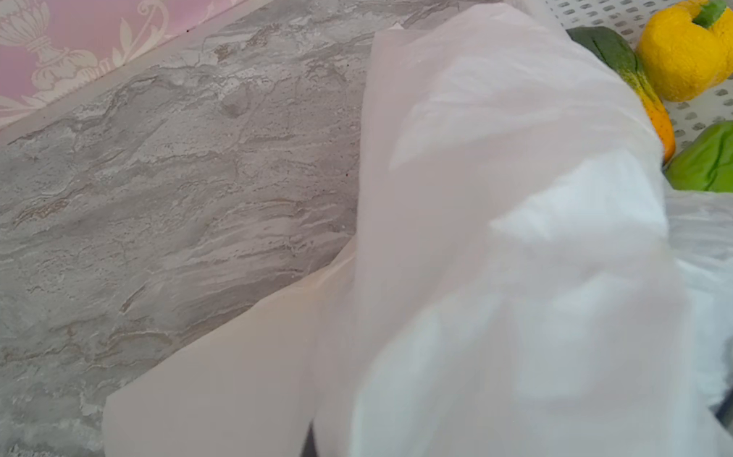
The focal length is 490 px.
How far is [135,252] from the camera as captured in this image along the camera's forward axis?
0.400 m

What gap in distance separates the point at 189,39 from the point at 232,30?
0.154 feet

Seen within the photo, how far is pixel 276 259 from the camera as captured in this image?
0.383 metres

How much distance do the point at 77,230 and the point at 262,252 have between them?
17.0cm

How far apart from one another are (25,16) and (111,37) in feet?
0.249

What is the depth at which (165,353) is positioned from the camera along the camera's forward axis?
1.208 ft

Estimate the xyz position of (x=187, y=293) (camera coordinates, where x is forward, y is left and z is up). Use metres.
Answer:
(0.382, 0.139, -0.044)

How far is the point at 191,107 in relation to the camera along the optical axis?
44.6cm

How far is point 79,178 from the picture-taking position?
43.3 cm

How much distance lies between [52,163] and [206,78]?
0.528ft

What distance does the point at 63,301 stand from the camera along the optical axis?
393 millimetres

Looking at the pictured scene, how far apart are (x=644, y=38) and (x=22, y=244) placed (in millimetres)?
527

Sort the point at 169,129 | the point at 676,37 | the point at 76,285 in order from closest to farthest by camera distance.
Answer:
1. the point at 676,37
2. the point at 76,285
3. the point at 169,129

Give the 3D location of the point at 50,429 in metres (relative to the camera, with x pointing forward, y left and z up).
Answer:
(0.360, 0.225, -0.131)

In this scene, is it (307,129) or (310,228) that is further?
(307,129)

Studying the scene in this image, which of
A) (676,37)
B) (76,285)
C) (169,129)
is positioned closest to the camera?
(676,37)

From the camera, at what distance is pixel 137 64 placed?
0.472 m

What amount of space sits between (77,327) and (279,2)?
335 mm

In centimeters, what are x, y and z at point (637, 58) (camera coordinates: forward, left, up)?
(35.6, -19.9, 11.8)

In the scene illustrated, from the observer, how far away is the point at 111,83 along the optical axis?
46.8 cm

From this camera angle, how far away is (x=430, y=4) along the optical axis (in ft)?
1.490

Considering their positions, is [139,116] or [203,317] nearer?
[203,317]

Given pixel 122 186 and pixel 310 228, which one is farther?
pixel 122 186
